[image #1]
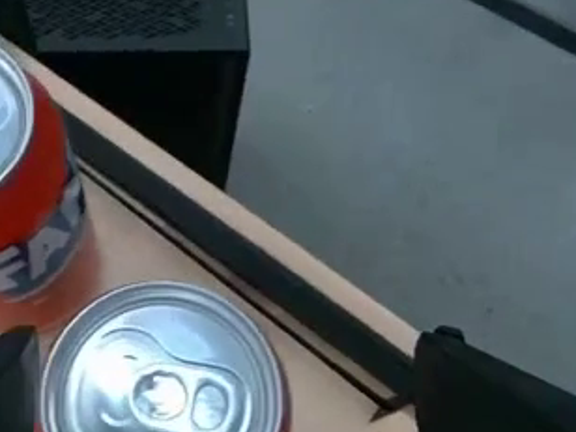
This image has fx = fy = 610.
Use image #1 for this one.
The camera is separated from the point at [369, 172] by 140.7 centimeters.
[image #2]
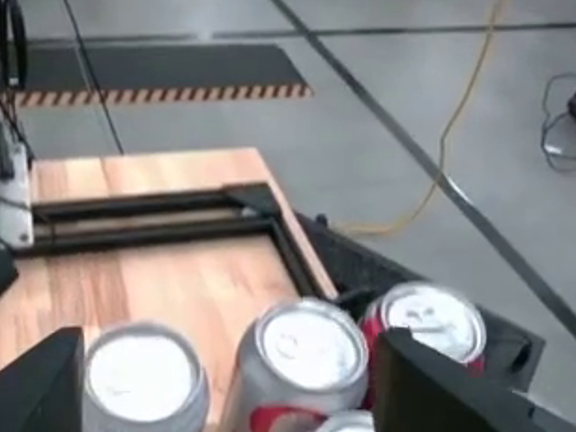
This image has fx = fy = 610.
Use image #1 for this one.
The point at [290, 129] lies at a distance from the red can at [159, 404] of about 131.4 centimeters.
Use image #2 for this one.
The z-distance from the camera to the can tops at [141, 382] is 25.6 centimeters.
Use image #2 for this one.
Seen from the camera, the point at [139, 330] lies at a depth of 27.5 centimeters.
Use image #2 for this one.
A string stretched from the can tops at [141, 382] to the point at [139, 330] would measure 2.8 centimeters.
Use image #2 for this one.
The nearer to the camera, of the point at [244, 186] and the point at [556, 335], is the point at [244, 186].
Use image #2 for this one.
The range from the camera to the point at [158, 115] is 242.3 centimeters.
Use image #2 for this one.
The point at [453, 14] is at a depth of 383.2 centimeters.
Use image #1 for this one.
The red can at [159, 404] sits 13.3 centimeters from the camera.
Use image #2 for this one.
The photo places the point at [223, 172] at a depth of 81.1 centimeters.
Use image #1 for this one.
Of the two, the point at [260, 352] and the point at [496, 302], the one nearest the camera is the point at [260, 352].
